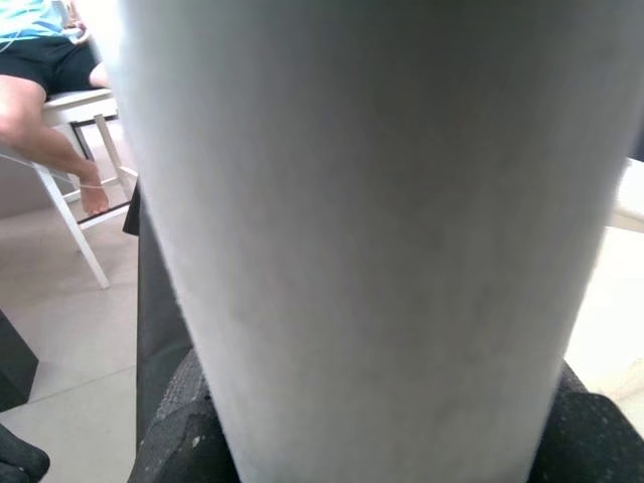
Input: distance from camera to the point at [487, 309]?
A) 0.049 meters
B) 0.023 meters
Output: A
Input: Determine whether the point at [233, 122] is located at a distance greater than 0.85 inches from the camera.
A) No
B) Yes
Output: B
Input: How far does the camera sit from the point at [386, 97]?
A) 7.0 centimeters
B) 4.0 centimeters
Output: B
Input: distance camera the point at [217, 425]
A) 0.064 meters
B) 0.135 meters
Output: A
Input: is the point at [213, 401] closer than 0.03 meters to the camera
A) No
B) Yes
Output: A
